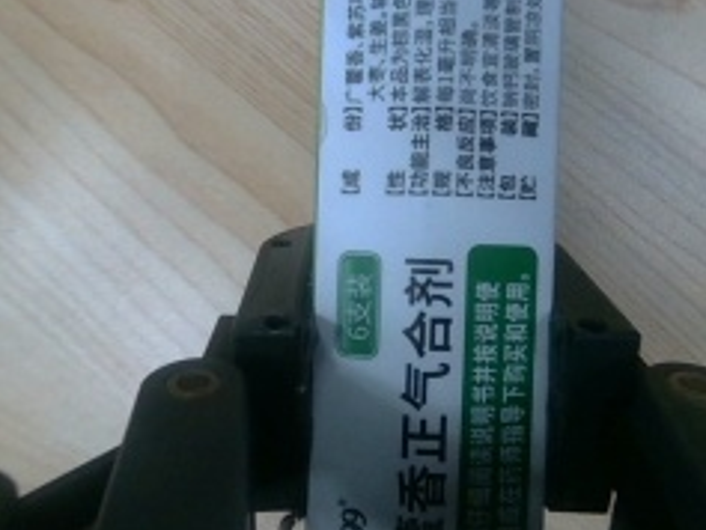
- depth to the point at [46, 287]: 18 cm.
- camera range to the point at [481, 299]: 8 cm.
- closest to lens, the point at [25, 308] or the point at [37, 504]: The point at [37, 504].
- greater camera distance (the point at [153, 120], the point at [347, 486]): The point at [153, 120].
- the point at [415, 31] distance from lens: 8 cm.
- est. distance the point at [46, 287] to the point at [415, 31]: 14 cm.
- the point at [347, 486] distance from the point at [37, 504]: 3 cm.
